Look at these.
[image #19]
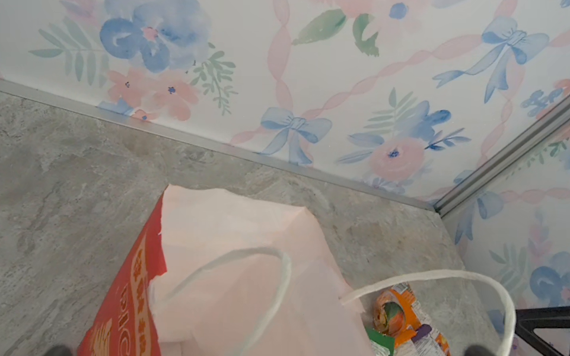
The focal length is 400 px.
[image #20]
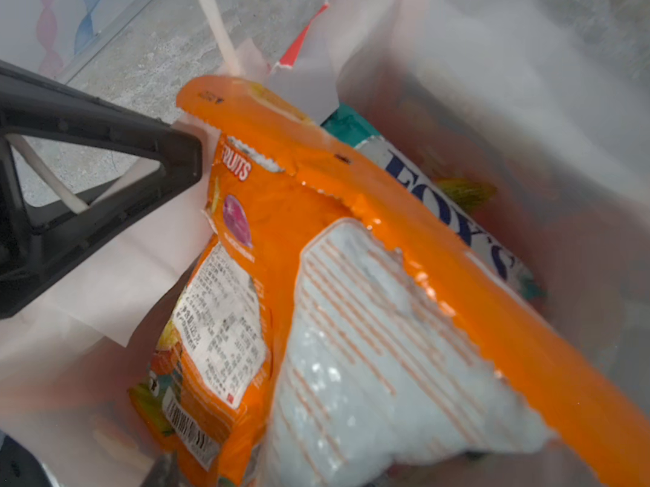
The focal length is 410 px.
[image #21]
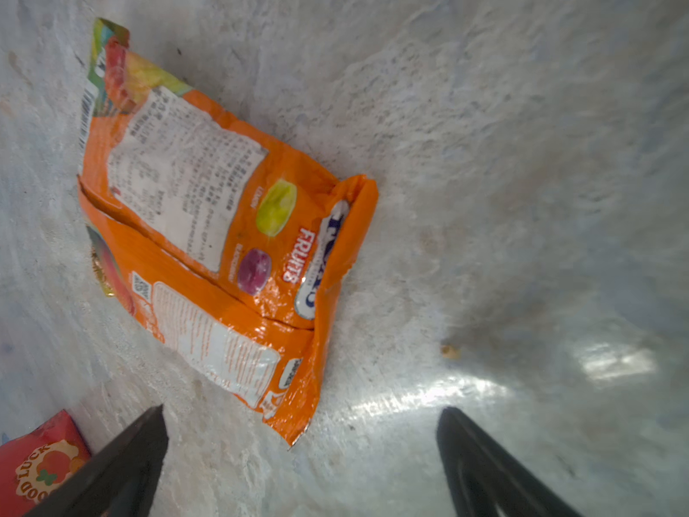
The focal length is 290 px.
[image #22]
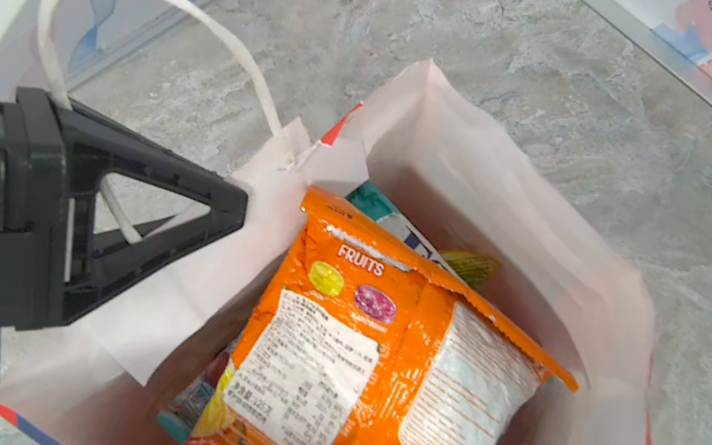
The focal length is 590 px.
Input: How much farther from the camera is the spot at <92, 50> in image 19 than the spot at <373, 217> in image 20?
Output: 470 millimeters
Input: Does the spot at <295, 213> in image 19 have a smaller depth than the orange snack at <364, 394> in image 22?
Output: no
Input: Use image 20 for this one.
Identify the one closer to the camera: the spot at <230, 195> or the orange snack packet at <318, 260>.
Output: the orange snack packet at <318, 260>
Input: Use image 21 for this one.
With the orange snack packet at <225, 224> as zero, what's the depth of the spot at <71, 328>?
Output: around 146 millimeters
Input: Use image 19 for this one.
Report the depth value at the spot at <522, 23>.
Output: around 682 millimeters
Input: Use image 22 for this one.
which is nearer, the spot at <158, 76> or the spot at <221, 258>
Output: the spot at <221, 258>
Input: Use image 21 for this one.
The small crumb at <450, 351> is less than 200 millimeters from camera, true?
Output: yes
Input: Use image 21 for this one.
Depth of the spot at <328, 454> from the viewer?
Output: around 153 millimeters
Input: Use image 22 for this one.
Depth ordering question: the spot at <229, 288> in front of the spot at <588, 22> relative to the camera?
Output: yes
